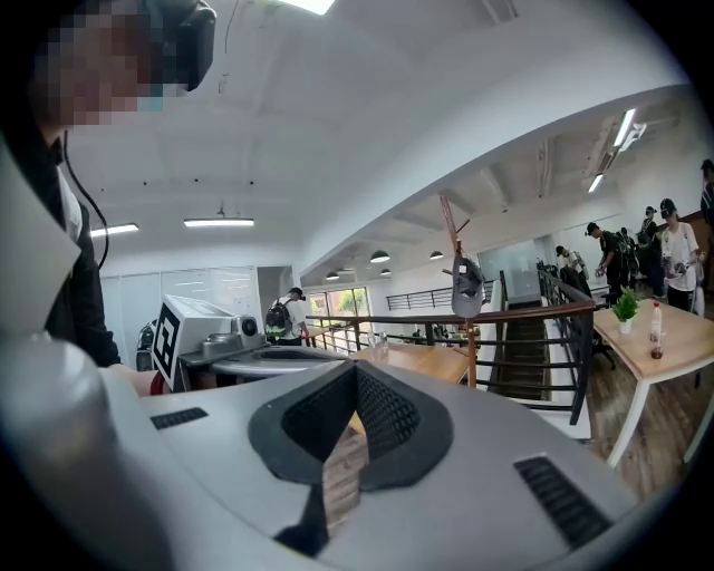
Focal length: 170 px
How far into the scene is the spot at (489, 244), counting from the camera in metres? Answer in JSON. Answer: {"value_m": 4.7}
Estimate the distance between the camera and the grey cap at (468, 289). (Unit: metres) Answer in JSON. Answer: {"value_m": 0.7}
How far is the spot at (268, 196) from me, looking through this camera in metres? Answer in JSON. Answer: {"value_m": 3.1}
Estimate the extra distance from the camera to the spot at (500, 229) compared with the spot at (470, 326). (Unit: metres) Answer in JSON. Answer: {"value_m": 3.7}
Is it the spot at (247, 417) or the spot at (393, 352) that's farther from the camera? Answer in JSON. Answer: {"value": "spot at (393, 352)"}
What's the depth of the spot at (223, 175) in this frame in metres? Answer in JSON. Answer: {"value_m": 2.2}
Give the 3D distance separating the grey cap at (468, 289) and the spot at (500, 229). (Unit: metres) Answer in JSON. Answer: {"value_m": 5.8}
